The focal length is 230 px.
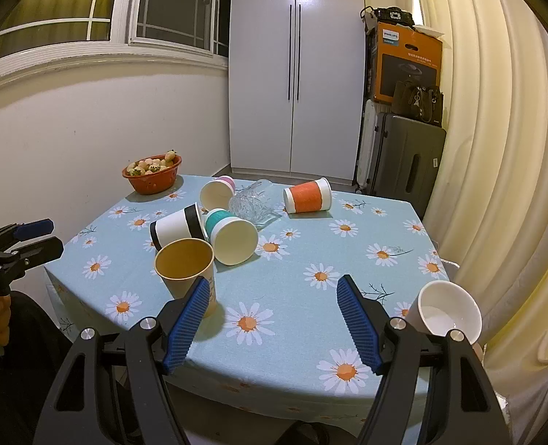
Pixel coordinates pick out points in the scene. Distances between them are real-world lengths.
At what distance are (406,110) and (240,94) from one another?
1.186 metres

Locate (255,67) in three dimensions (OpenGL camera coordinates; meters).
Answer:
(-0.134, 1.153, -1.369)

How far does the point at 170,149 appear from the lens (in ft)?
3.558

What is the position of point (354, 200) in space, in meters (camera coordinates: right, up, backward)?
(0.207, 0.055, -0.549)

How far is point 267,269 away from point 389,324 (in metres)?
0.279

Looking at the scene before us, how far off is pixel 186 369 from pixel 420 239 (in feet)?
1.599

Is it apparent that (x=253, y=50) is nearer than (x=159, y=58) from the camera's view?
No

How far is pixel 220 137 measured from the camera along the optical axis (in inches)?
64.19

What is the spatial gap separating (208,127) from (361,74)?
1.156 meters

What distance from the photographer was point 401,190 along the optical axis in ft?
3.620

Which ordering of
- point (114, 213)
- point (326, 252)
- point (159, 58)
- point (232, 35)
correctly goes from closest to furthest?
point (326, 252) < point (114, 213) < point (159, 58) < point (232, 35)

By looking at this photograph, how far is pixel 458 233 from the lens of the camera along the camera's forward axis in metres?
0.824

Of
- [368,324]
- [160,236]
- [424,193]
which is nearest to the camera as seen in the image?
[368,324]

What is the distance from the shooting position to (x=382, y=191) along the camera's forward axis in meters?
1.167

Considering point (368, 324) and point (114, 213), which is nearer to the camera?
point (368, 324)

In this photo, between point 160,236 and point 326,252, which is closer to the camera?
point 160,236

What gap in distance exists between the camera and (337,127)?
1.489 meters

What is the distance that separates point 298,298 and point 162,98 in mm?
1124

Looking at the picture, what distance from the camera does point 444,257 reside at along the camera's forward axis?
94.0 centimetres

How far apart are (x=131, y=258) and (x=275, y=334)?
0.939ft

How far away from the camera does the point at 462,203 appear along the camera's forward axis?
2.607 feet

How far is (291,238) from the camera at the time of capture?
412 mm

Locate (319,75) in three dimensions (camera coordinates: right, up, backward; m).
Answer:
(0.325, 1.043, -1.314)
